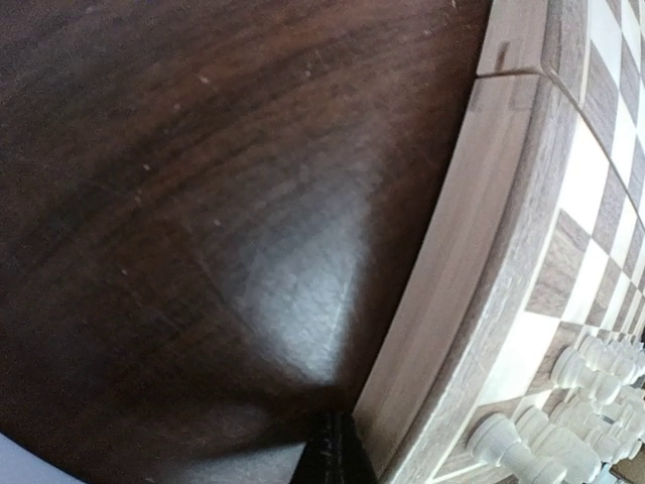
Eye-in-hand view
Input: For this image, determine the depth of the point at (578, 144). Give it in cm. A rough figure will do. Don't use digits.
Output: Seven centimetres.
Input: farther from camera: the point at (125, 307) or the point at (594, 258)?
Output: The point at (594, 258).
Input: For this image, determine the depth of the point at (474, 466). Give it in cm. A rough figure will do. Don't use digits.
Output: Ten centimetres.
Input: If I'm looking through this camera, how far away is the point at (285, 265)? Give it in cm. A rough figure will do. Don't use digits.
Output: Seven centimetres.
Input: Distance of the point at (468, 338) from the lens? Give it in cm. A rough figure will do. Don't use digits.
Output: Seven centimetres.
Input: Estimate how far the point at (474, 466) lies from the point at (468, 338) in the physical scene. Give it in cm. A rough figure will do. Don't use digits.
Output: Seven centimetres.
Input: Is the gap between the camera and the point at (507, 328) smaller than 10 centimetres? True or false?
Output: True.
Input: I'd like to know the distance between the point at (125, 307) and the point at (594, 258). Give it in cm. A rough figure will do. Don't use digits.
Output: Fourteen centimetres.
